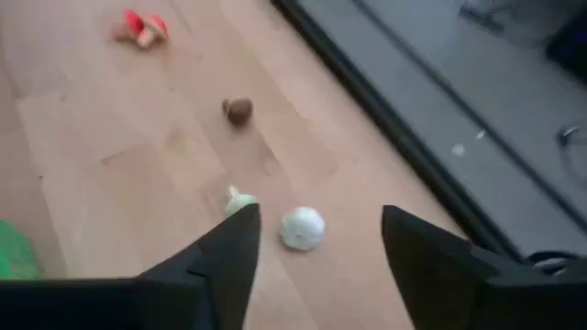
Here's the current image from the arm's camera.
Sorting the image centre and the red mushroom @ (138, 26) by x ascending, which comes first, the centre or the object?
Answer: the object
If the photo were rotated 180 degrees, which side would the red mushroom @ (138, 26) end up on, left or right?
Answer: right
